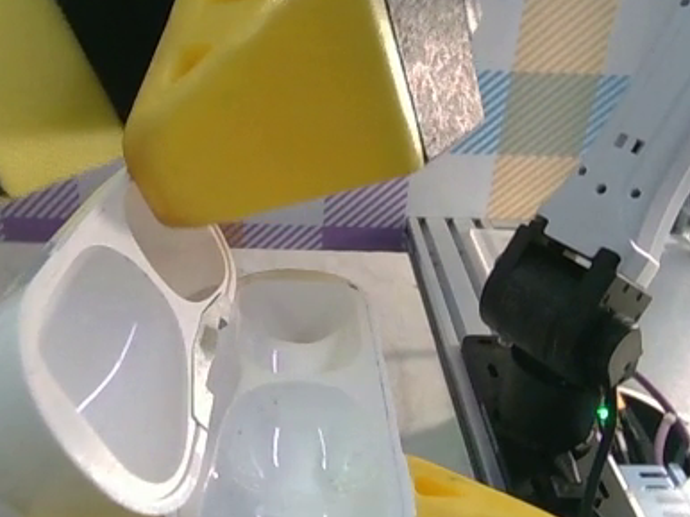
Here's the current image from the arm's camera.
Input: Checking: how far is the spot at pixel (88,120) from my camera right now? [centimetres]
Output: 14.6 cm.
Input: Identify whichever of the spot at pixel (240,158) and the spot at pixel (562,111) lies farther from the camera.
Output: The spot at pixel (562,111).
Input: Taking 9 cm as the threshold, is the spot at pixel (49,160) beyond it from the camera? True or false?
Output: True.
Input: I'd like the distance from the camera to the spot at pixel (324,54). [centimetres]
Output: 8.2 cm.
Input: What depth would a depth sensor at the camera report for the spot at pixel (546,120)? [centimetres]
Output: 72.5 cm.
